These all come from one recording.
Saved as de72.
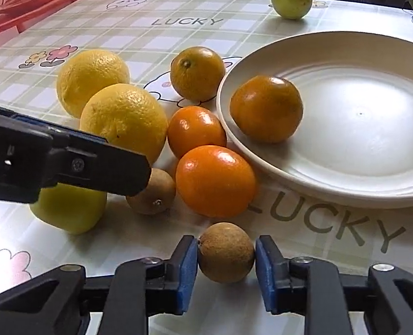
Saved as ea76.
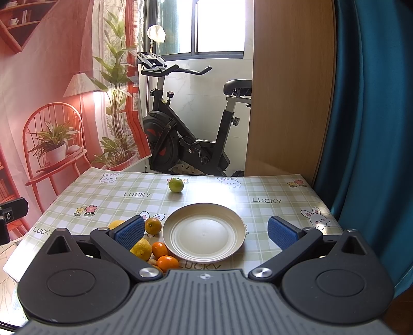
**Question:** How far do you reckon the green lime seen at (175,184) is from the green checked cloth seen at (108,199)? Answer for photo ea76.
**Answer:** 22.7 cm

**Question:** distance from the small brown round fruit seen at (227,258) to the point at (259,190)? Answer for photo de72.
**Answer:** 8.0 cm

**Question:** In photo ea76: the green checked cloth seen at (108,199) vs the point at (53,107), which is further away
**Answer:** the point at (53,107)

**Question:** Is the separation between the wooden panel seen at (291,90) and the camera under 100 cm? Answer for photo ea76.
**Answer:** yes

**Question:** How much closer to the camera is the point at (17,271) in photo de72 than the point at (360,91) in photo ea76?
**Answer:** 20.3 cm

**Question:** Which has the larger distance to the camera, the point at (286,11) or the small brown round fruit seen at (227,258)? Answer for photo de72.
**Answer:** the point at (286,11)

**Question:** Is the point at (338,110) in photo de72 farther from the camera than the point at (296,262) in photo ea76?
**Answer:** yes

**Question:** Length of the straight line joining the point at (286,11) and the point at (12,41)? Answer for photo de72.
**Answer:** 41.9 cm

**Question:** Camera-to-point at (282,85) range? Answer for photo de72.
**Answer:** 20.7 cm

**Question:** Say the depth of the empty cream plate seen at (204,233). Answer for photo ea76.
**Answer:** 44.3 cm

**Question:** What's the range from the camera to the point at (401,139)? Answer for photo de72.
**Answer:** 21.2 cm

